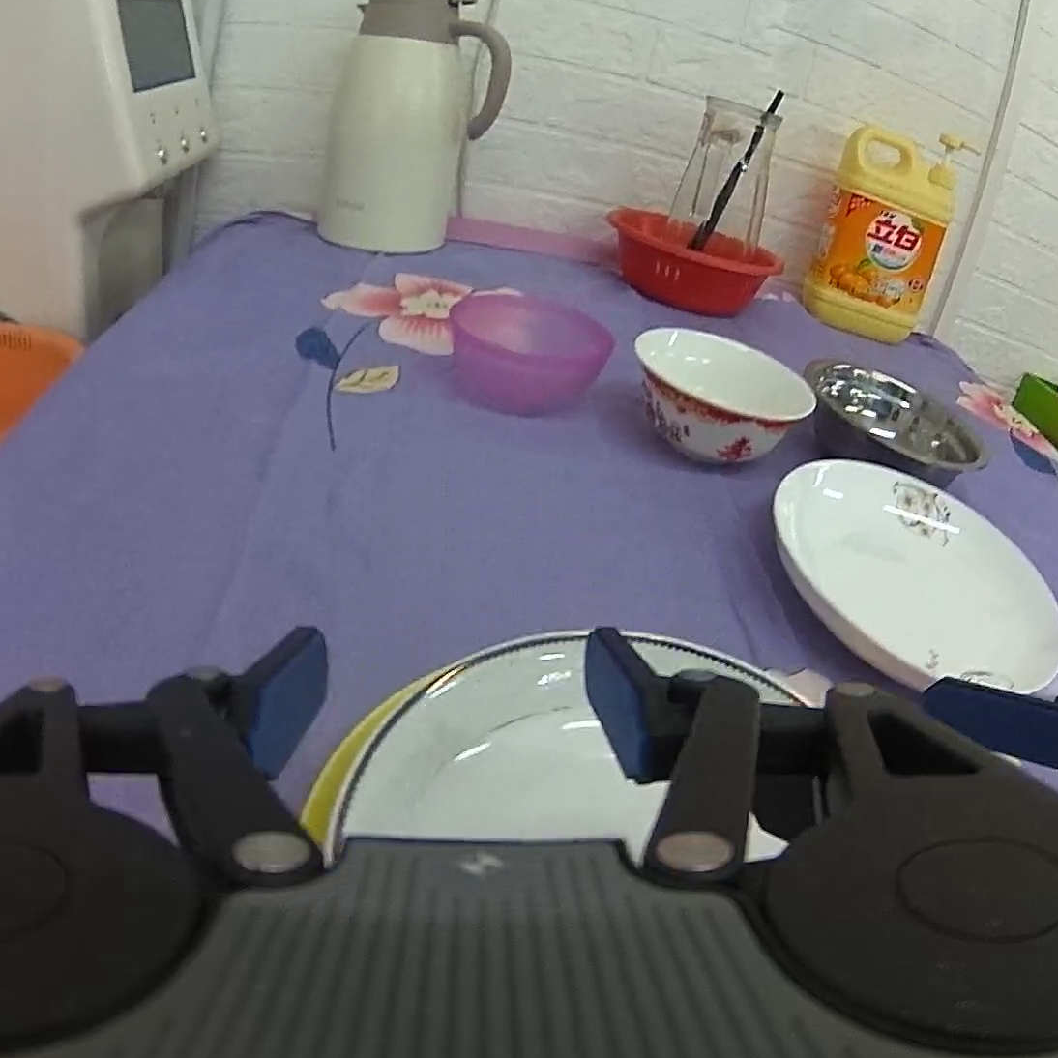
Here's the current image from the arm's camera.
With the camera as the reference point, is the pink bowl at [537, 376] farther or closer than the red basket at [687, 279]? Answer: Closer
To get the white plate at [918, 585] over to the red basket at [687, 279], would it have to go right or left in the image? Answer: Left
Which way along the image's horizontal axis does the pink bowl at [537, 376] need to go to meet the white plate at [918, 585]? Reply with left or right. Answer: Right
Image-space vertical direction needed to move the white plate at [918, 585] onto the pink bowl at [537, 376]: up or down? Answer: Up
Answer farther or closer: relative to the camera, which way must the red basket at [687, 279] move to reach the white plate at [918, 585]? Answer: Closer
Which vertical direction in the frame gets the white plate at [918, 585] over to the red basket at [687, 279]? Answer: Up
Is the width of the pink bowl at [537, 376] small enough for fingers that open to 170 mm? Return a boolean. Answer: True
